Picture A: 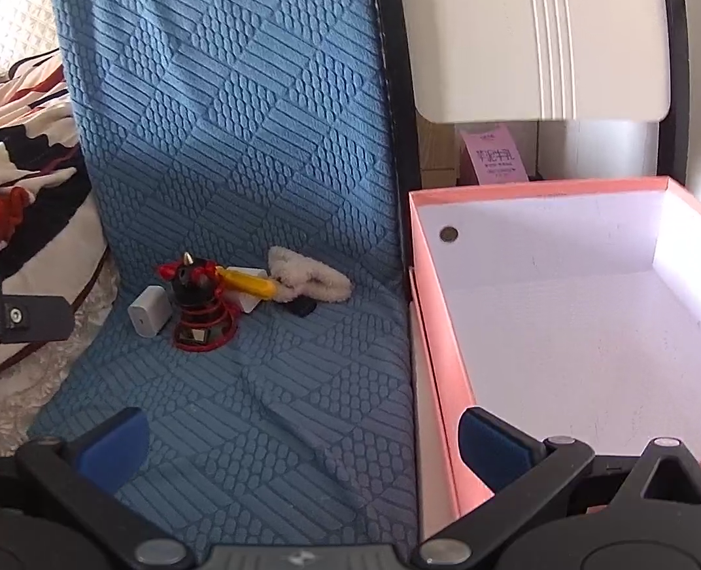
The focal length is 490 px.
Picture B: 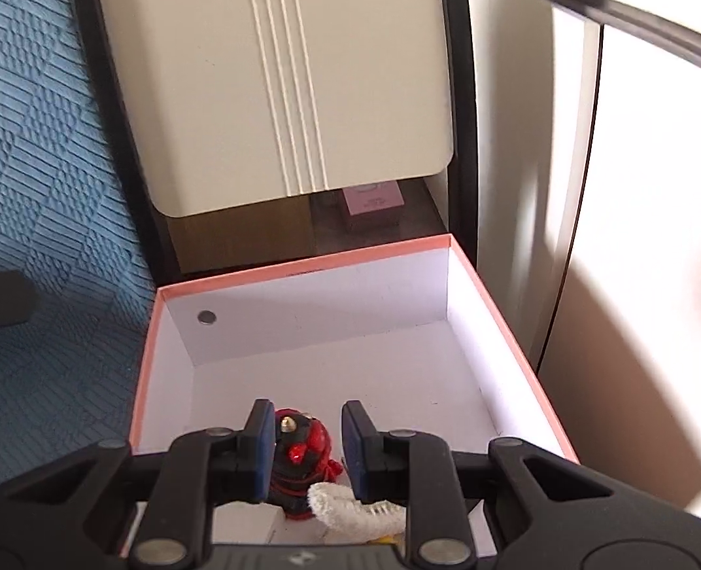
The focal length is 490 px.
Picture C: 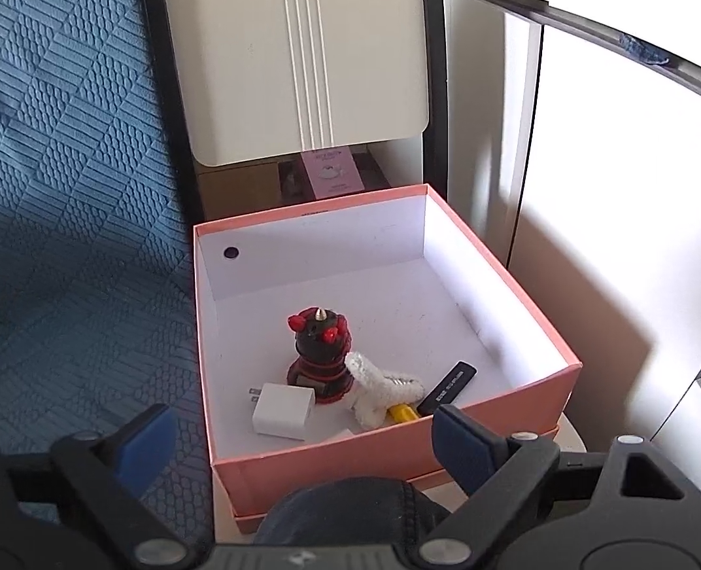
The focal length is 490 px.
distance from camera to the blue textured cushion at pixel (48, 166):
494 mm
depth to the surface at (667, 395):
421 mm
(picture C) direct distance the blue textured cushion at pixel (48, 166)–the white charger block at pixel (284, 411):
408 mm
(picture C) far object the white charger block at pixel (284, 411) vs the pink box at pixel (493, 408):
the white charger block
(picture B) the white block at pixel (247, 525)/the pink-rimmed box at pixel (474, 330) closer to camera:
the white block
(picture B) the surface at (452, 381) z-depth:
470 mm
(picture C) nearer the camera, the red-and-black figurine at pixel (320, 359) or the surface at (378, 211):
the red-and-black figurine at pixel (320, 359)
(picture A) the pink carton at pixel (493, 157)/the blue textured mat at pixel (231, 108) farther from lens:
the pink carton
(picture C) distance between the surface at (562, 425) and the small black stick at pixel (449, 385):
129 mm
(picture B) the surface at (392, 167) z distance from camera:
438 mm
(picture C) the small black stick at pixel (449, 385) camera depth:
467 mm
